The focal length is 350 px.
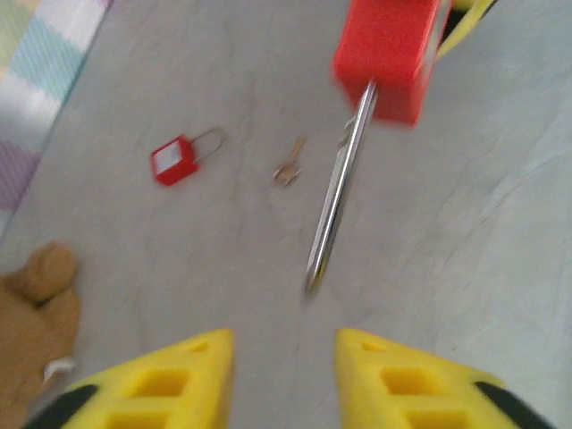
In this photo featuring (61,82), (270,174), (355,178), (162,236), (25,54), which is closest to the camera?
(355,178)

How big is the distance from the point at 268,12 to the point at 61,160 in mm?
340

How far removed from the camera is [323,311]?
0.279 m

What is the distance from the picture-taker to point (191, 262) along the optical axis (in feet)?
1.124

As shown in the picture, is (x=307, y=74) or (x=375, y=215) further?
(x=307, y=74)

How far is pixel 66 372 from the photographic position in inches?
14.21

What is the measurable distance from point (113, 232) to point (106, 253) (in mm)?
24

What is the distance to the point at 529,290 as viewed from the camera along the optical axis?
9.03 inches

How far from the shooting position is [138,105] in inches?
17.71

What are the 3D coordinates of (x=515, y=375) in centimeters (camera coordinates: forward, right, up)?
(21.9, 14.8, -10.1)

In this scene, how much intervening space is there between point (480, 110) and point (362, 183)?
0.108 metres

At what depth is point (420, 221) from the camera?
270 mm

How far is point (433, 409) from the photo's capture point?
58 millimetres

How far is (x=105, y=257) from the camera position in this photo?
391mm

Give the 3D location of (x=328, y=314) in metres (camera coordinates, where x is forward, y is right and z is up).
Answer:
(0.276, 0.037, -0.078)

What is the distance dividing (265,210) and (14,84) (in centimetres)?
41.1

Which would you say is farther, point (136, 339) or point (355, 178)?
point (136, 339)

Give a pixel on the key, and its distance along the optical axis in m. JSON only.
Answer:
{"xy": [288, 163], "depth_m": 0.333}
